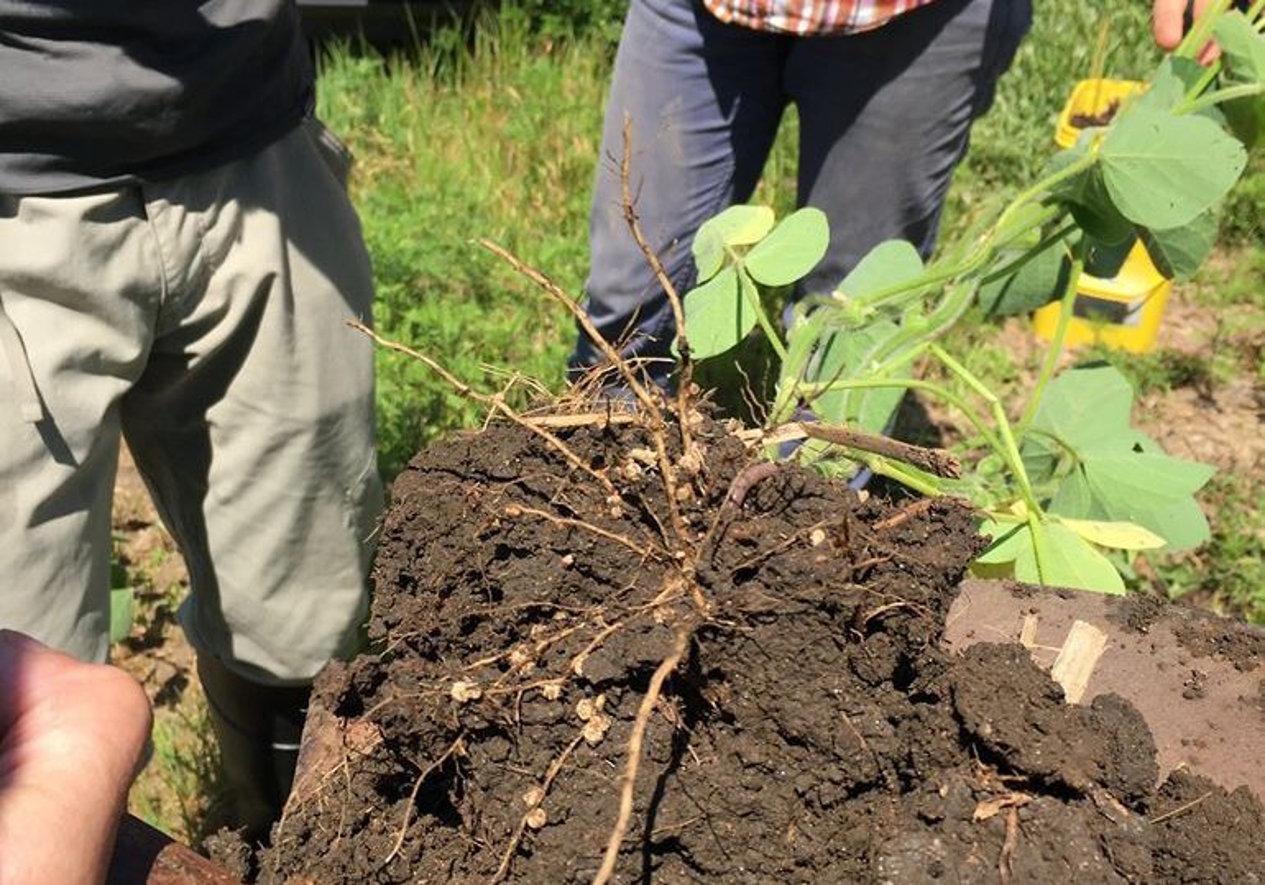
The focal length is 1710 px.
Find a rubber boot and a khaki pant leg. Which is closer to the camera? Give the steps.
Rubber boot: pixel (253, 744), depth ≈ 226.9 cm
Khaki pant leg: pixel (262, 409), depth ≈ 201.8 cm
Compare the depths: 201.8 < 226.9
Answer: khaki pant leg
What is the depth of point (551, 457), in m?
1.64
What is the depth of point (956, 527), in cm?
162.0
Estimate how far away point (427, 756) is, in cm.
155.0
